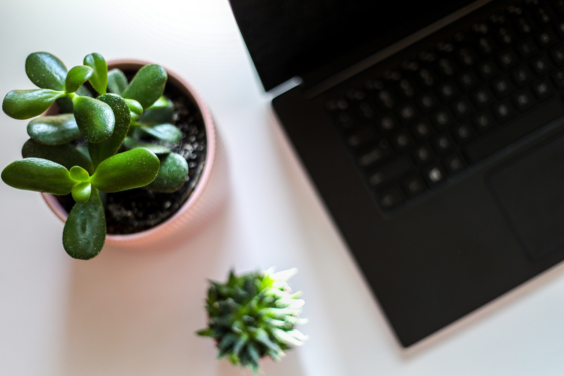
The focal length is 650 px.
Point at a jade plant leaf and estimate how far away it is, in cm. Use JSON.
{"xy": [118, 129], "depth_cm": 39.1}
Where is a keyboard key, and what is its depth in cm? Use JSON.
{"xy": [390, 171], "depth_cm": 50.9}
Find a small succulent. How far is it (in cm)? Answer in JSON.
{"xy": [254, 317], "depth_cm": 47.5}
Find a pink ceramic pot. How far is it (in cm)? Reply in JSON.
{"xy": [202, 192], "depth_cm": 45.4}
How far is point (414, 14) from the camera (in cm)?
51.9
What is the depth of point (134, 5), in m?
0.547
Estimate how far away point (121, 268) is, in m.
0.527
